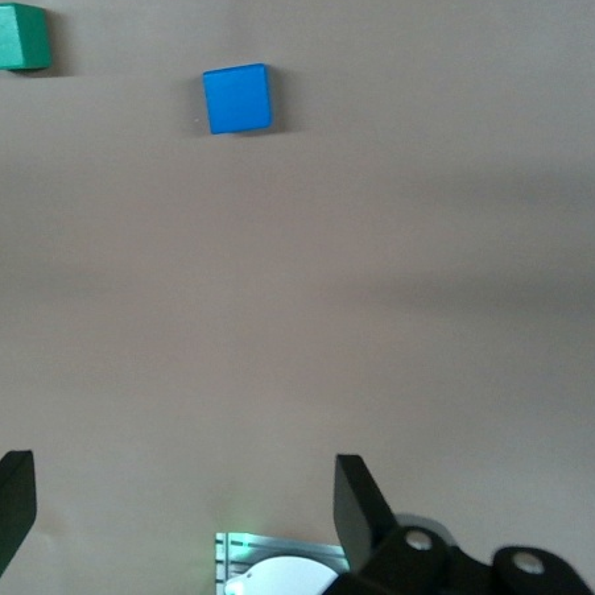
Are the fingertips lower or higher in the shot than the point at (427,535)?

higher

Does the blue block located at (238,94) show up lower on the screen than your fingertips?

no

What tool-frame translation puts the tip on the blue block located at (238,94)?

2.4 centimetres right; 18.0 centimetres up; 26.9 centimetres forward

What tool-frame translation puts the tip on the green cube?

16.7 centimetres left; 23.3 centimetres up; 28.5 centimetres forward

